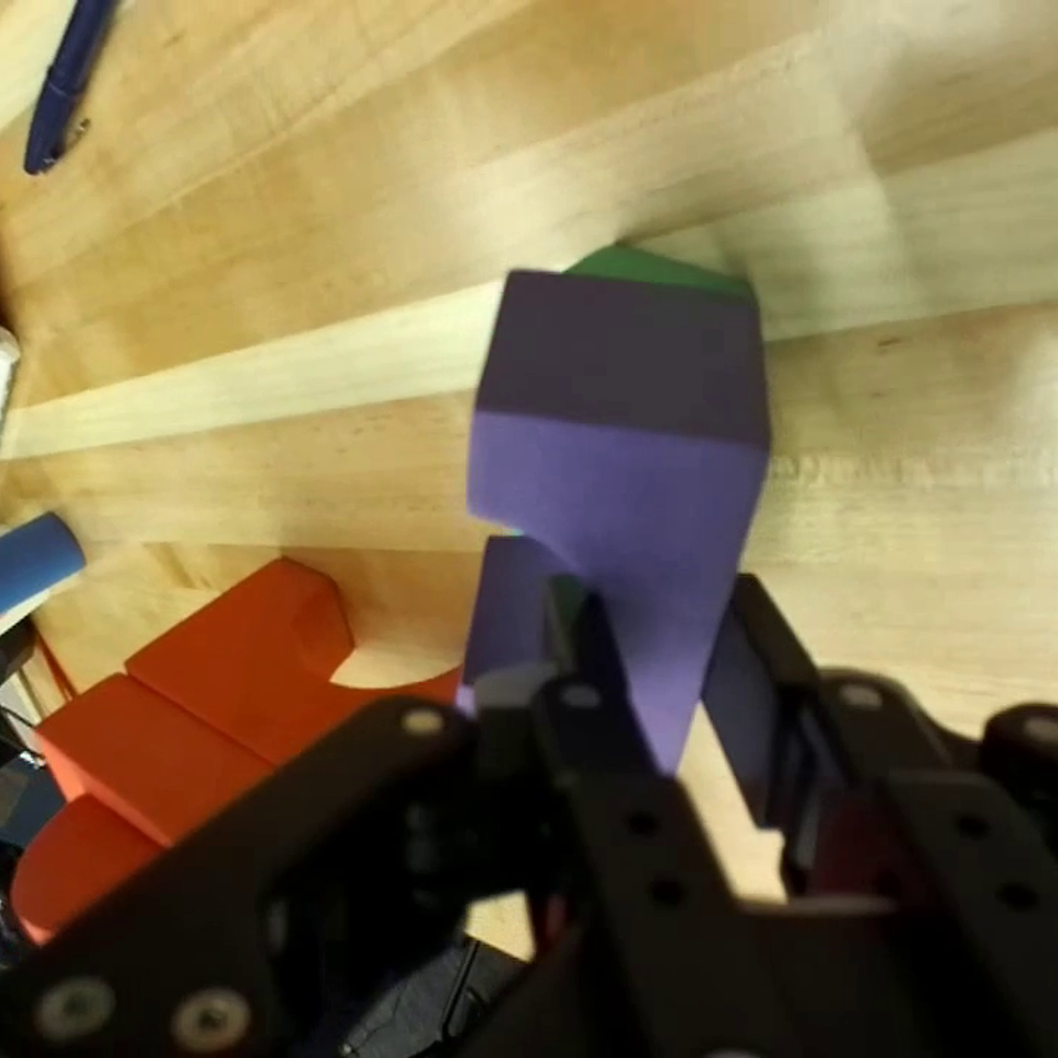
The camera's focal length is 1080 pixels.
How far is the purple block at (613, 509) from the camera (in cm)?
15.3
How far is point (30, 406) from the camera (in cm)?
52.7
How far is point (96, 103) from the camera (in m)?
0.348
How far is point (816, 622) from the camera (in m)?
0.247
